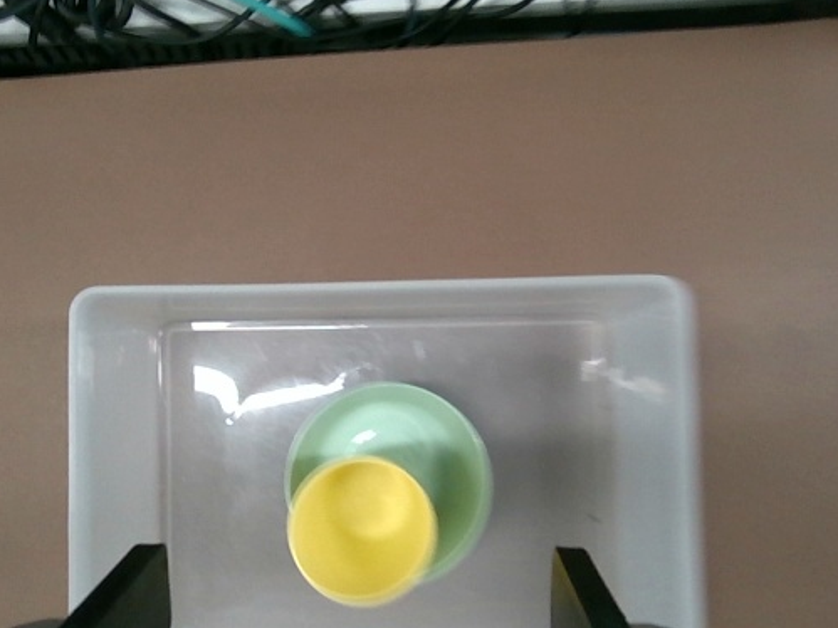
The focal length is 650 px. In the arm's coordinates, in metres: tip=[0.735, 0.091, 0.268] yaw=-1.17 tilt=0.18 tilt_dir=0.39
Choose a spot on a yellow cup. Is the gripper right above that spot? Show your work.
Yellow cup: pixel (360, 519)
Going straight down, the gripper lands at: (383, 488)
Error right in the picture ≈ -0.013 m
Error up in the picture ≈ -0.018 m
Picture right, in the arm's axes = (cos(yaw), sin(yaw)) = (cos(-1.17), sin(-1.17)) = (0.390, -0.921)
Picture up, in the arm's axes = (-sin(yaw), cos(yaw)) = (0.921, 0.390)
Move = error right · picture right + error up · picture up = -0.013 · (0.390, -0.921) + (-0.018) · (0.921, 0.390) = (-0.022, 0.005) m
New position = tip + move = (0.735, 0.091) + (-0.022, 0.005) = (0.713, 0.096) m
Length of the move = √((-0.022)² + 0.005²) = 0.023 m
Lined up (within 0.02 m)? 0.023 ≥ 0.02, so no
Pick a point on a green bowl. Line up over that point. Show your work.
Green bowl: pixel (398, 422)
Going straight down, the gripper lands at: (383, 488)
Error right in the picture ≈ 0.008 m
Error up in the picture ≈ 0.032 m
Picture right, in the arm's axes = (cos(yaw), sin(yaw)) = (cos(-1.17), sin(-1.17)) = (0.390, -0.921)
Picture up, in the arm's axes = (-sin(yaw), cos(yaw)) = (0.921, 0.390)
Move = error right · picture right + error up · picture up = 0.008 · (0.390, -0.921) + 0.032 · (0.921, 0.390) = (0.033, 0.005) m
New position = tip + move = (0.735, 0.091) + (0.033, 0.005) = (0.768, 0.096) m
Length of the move = √(0.033² + 0.005²) = 0.033 m
Lined up to begin with (within 0.02 m)? 0.033 ≥ 0.02, so no
